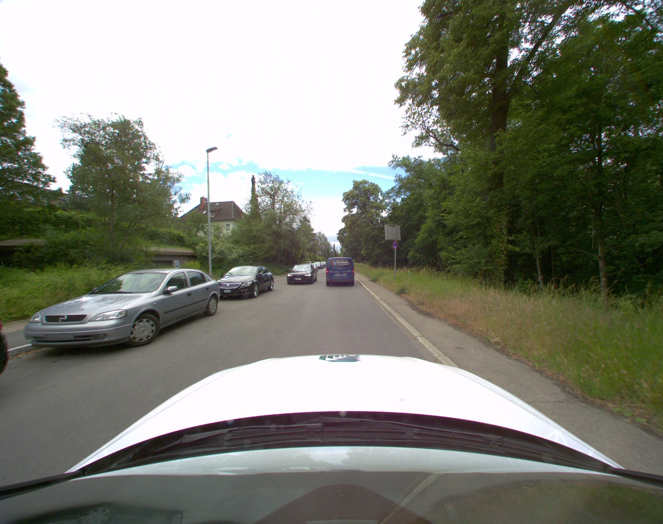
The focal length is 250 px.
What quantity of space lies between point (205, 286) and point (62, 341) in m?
3.20

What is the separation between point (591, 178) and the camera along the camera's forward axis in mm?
10024

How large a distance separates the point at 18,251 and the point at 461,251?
23.7 meters

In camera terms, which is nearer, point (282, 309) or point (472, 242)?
point (282, 309)

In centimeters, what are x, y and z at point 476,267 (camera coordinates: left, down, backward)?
(-489, 25, -862)

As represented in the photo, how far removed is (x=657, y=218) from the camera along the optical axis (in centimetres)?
858

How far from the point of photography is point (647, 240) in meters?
8.38

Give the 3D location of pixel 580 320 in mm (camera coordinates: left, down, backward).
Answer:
(-3418, 831, -3470)

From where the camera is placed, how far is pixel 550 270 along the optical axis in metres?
17.4

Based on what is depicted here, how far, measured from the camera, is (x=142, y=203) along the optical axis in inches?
614

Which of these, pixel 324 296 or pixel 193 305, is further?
pixel 324 296

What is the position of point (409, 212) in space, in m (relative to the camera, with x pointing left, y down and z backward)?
(-10.16, -6.56, -34.58)

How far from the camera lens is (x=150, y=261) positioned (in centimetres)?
1789

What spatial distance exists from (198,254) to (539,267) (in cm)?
3219

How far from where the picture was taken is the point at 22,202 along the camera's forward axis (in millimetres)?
13097

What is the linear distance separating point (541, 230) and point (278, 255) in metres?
28.0

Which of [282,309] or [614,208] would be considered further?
[614,208]

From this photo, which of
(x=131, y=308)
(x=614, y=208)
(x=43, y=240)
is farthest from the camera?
(x=43, y=240)

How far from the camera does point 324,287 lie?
15.2 m

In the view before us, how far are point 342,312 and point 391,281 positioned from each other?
5.99 m

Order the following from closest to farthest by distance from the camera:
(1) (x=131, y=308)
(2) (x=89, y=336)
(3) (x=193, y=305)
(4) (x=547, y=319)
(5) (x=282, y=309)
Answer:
(4) (x=547, y=319), (2) (x=89, y=336), (1) (x=131, y=308), (3) (x=193, y=305), (5) (x=282, y=309)

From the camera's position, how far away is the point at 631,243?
9550 mm

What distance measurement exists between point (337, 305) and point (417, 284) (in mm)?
3506
